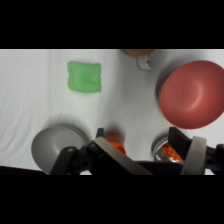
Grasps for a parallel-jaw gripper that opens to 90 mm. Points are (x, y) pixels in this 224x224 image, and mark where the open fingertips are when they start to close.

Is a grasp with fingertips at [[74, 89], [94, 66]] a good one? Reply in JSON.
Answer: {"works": false, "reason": "slips"}

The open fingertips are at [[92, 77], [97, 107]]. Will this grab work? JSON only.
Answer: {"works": false, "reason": "finger_hits_object"}

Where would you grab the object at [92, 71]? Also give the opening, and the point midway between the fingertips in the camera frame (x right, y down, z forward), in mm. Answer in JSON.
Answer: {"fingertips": [[82, 61], [85, 93]], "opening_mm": 90, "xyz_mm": [-82, -102, 348]}

